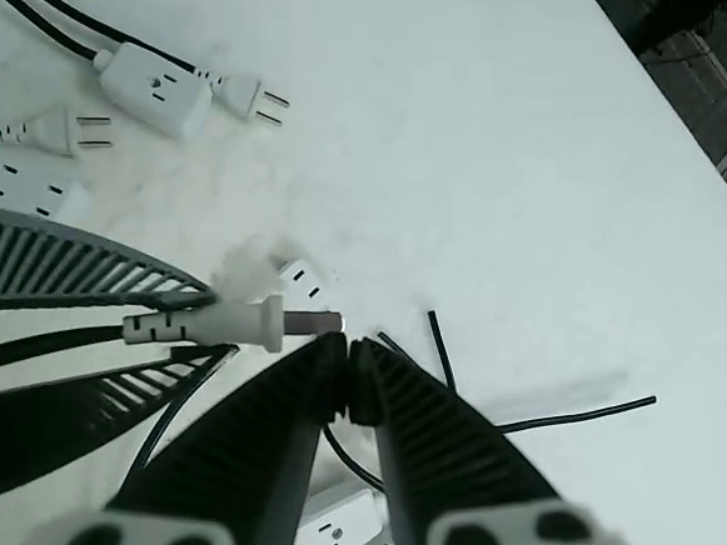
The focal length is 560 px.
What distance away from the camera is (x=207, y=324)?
14.4 centimetres

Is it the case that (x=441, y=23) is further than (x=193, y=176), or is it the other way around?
(x=441, y=23)

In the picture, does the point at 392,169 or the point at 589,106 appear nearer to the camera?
the point at 392,169

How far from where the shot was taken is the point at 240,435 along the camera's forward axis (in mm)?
93

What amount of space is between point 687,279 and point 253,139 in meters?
0.310

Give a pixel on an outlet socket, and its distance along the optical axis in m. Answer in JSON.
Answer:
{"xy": [302, 283], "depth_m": 0.319}

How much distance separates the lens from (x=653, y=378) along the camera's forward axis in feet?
1.227

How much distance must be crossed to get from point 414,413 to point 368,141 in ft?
0.858

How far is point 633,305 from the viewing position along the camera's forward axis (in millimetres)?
377

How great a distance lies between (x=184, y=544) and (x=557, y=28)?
0.408m

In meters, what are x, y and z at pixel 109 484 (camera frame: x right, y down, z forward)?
(-0.125, 0.104, 0.282)

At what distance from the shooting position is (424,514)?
80 mm

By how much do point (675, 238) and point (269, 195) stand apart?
28.3 cm

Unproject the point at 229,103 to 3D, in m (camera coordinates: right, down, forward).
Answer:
(-0.074, -0.093, 0.317)

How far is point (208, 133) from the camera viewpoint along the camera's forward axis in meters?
0.317

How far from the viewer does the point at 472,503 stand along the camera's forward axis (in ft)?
0.266

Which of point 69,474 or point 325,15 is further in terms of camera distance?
point 325,15

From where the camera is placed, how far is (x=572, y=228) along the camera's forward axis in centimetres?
37.2
